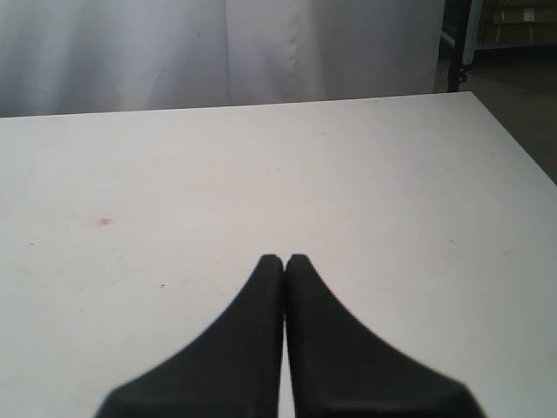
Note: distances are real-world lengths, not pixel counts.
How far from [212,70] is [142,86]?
148 millimetres

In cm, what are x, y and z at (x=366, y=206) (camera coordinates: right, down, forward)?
(9.2, 1.6, 44.3)

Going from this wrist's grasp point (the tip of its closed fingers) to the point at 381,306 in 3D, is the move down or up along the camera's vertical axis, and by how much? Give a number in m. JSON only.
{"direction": "down", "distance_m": 0.057}

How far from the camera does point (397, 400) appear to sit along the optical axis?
0.052 metres

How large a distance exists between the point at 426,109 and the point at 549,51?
9.185 feet

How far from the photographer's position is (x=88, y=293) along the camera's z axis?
0.367 m

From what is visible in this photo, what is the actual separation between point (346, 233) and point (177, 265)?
16.0 centimetres

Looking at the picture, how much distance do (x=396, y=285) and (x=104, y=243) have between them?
0.276 meters

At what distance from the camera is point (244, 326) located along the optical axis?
3.09 inches

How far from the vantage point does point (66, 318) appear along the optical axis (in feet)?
1.140

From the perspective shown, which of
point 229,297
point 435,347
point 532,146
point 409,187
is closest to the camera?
point 435,347

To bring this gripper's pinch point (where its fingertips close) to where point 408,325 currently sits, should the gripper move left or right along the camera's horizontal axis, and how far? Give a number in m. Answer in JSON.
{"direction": "right", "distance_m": 0.096}

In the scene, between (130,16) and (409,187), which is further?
(130,16)

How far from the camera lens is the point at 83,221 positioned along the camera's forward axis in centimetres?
45.3

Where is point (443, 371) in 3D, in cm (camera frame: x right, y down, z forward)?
(11.1, 12.0, 28.9)

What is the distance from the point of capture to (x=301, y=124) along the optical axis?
610mm

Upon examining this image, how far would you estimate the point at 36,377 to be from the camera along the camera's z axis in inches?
11.99

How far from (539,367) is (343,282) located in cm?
14.4

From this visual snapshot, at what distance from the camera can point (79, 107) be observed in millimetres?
879

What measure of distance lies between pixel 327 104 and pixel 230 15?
0.836 ft

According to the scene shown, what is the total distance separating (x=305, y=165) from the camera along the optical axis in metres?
0.516

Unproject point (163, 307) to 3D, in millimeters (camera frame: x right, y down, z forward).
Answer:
(-93, 95, 350)

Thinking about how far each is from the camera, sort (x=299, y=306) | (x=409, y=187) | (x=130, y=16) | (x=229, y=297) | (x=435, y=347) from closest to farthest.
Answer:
(x=299, y=306)
(x=435, y=347)
(x=229, y=297)
(x=409, y=187)
(x=130, y=16)

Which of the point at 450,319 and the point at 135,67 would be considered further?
the point at 135,67

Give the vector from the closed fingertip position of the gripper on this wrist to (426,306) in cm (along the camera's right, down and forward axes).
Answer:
(11.3, 5.6, 21.3)

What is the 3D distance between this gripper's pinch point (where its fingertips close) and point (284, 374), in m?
0.198

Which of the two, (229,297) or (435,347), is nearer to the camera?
(435,347)
